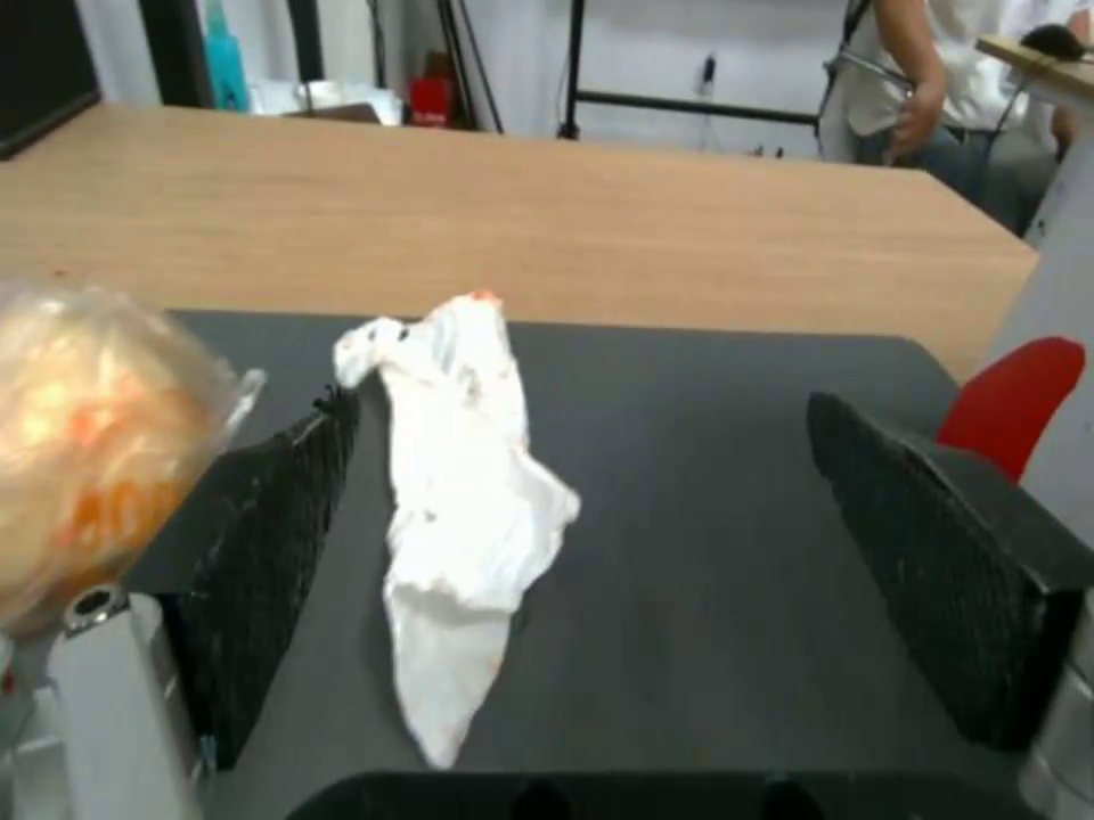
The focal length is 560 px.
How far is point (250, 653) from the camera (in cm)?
8.1
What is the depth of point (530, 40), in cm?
241.9
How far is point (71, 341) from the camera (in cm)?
16.4
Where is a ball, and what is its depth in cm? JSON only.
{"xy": [92, 444], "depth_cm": 16.2}
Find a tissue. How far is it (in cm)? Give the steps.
Location: (462, 500)
Opposite edges: (388, 544), (579, 508)
Size in the image = sqrt((579 - 388)**2 + (544 - 508)**2) = 194 px
Physical size ~ 6.4 cm
Depth = focal length * physical size / size in the image = 560 * 6.4 / 194 = 18.5 cm
